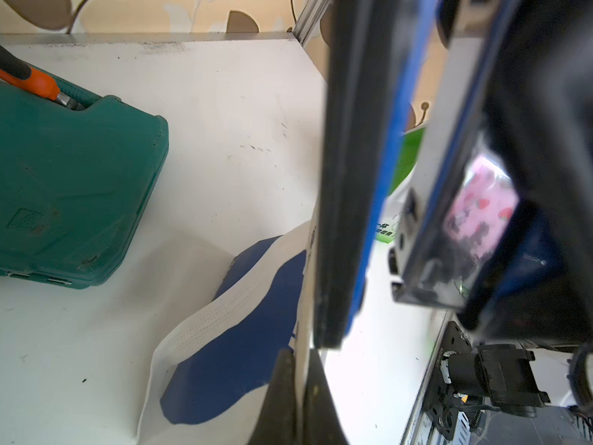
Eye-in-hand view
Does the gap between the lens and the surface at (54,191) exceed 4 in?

yes

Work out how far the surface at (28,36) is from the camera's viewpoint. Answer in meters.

approx. 0.315 m

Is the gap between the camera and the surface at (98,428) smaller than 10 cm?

no

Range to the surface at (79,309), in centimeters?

approx. 24.1 cm

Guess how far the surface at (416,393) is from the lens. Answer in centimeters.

approx. 41.7 cm

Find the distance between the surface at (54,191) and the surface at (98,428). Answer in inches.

approx. 7.8 in

